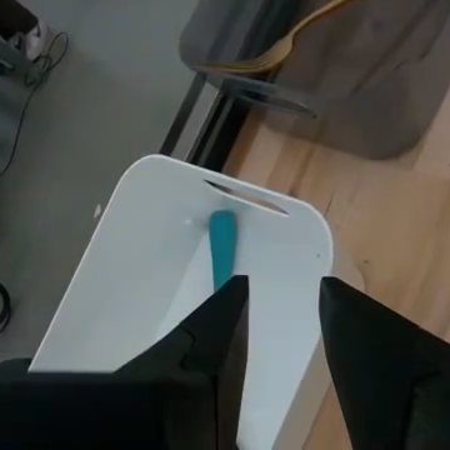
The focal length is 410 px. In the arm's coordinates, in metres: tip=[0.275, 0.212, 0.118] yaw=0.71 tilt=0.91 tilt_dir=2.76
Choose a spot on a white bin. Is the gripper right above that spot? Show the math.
White bin: at (151, 288)
Spot straight below the gripper: (398, 351)
Gap right in the picture ≈ -0.143 m
Gap up in the picture ≈ 0.047 m
Picture right, in the arm's axes = (cos(yaw), sin(yaw)) = (cos(0.71), sin(0.71)) = (0.758, 0.652)
Picture up, in the arm's axes = (-sin(yaw), cos(yaw)) = (-0.652, 0.758)
Move = gap right × picture right + gap up × picture up = -0.143 × (0.758, 0.652) + 0.047 × (-0.652, 0.758) = (-0.139, -0.058) m
New position = tip + move = (0.275, 0.212) + (-0.139, -0.058) = (0.136, 0.154) m
Length of the move = √((-0.139)² + (-0.058)²) = 0.151 m
Lined up (within 0.02 m)? 0.151 ≥ 0.02, so no
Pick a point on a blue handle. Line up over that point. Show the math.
Blue handle: at (224, 244)
Spot straight below the gripper: (398, 351)
Gap right in the picture ≈ -0.099 m
Gap up in the picture ≈ 0.075 m
Picture right, in the arm's axes = (cos(yaw), sin(yaw)) = (cos(0.71), sin(0.71)) = (0.758, 0.652)
Picture up, in the arm's axes = (-sin(yaw), cos(yaw)) = (-0.652, 0.758)
Move = gap right × picture right + gap up × picture up = -0.099 × (0.758, 0.652) + 0.075 × (-0.652, 0.758) = (-0.124, -0.008) m
New position = tip + move = (0.275, 0.212) + (-0.124, -0.008) = (0.151, 0.204) m
Length of the move = √((-0.124)² + (-0.008)²) = 0.124 m
Lined up already (within 0.02 m)? 0.124 ≥ 0.02, so no
